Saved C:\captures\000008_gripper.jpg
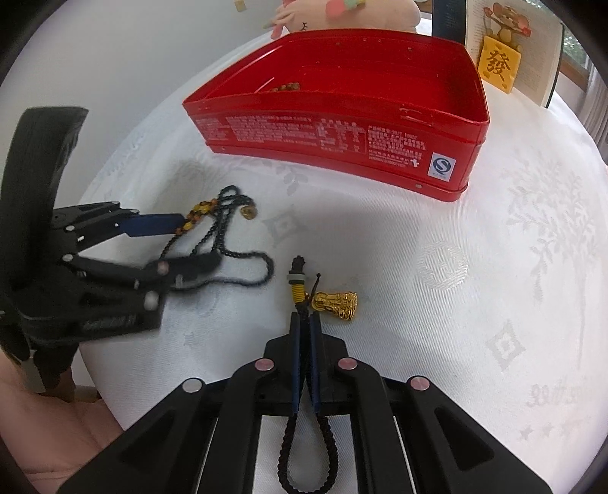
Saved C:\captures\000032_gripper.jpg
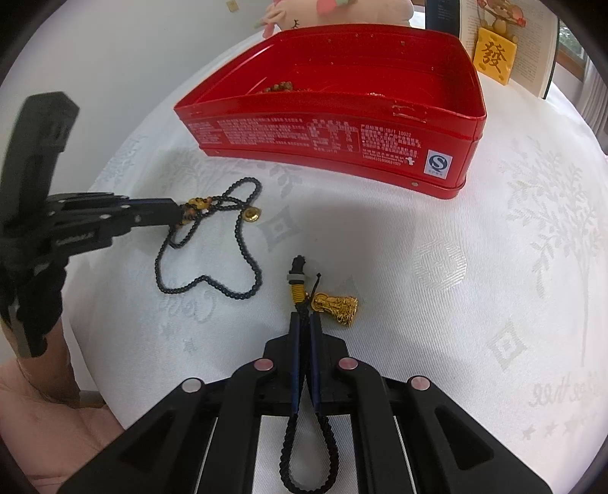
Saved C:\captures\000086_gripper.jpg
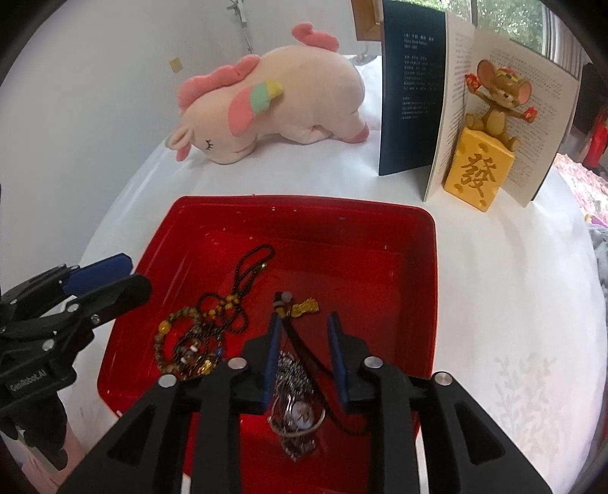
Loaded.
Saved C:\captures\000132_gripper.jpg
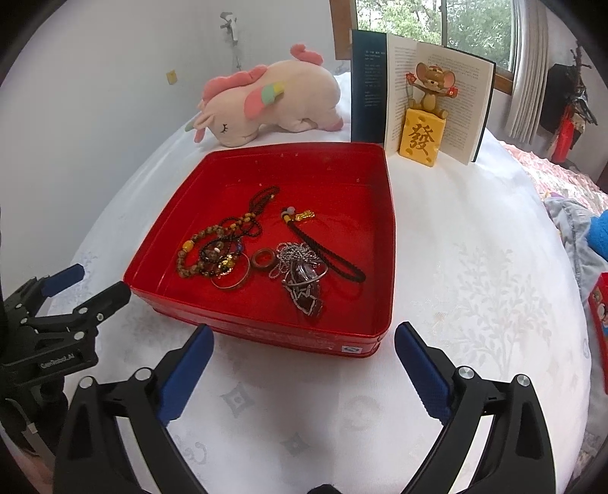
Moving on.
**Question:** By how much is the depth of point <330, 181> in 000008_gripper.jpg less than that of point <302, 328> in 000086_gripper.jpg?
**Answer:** 3.2 cm.

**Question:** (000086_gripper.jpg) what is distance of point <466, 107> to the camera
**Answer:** ~15.9 cm.

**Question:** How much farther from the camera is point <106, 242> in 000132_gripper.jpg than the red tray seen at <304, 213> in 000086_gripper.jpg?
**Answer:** 14.6 cm.

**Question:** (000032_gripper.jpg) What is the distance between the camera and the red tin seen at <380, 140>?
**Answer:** ~11.8 cm.

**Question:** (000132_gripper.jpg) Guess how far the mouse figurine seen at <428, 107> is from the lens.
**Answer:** ~27.1 cm.

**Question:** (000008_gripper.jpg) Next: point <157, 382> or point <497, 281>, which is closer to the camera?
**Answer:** Point <497, 281>.

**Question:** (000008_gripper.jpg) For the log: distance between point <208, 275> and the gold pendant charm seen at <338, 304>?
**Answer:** ~9.1 cm.

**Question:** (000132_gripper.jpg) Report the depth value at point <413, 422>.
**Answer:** ~14.1 cm.

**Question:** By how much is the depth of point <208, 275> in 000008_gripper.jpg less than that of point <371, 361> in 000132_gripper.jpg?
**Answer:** 2.8 cm.

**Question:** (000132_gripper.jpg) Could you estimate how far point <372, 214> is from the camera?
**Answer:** ~27.2 cm.

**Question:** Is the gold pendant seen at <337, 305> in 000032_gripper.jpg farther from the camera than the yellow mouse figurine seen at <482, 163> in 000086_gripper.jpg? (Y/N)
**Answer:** N.

